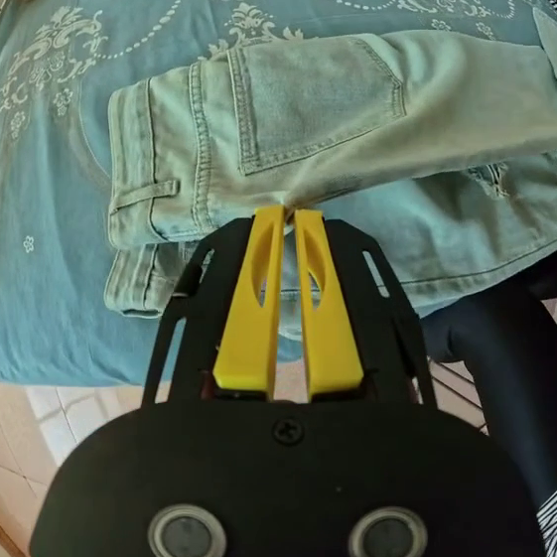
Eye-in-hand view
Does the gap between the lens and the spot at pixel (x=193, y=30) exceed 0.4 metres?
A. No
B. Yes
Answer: B.
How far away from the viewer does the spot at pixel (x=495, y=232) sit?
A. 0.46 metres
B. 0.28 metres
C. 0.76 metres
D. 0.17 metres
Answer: A.
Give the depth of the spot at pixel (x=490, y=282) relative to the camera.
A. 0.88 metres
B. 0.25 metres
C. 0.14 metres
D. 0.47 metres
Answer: D.
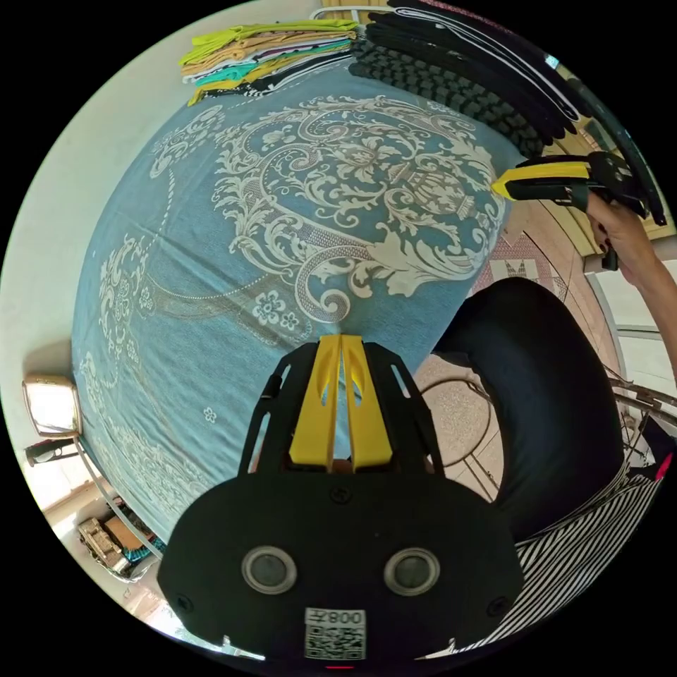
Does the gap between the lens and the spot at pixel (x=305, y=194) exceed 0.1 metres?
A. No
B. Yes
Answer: B.
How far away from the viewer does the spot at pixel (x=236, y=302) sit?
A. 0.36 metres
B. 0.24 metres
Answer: A.
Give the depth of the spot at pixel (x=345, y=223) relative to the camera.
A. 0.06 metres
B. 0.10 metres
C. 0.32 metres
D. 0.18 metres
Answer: C.
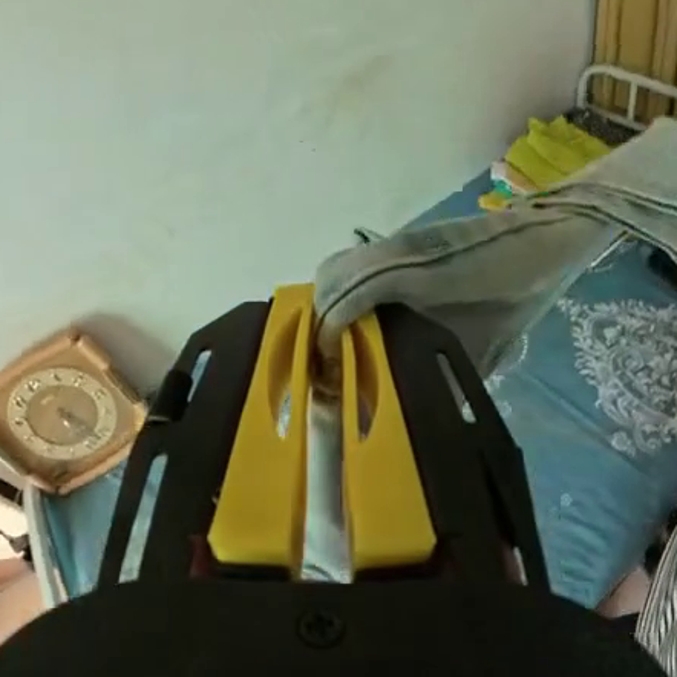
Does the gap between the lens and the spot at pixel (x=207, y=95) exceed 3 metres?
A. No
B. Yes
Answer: A.
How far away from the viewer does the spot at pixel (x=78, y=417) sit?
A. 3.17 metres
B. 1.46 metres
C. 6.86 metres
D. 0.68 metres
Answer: B.
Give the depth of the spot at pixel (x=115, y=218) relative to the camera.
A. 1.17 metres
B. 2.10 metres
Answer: A.
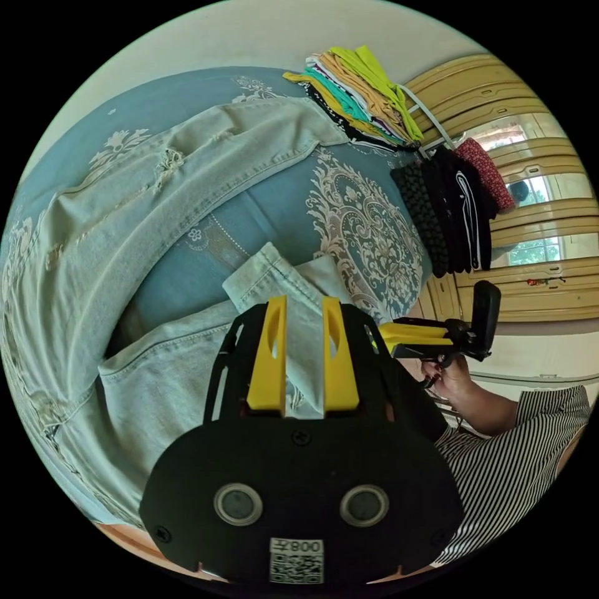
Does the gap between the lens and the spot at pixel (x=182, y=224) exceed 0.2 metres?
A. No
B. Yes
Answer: B.
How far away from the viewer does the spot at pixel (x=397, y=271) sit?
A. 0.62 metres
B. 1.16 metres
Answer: A.
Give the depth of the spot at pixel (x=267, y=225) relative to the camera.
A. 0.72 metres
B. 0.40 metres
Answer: B.
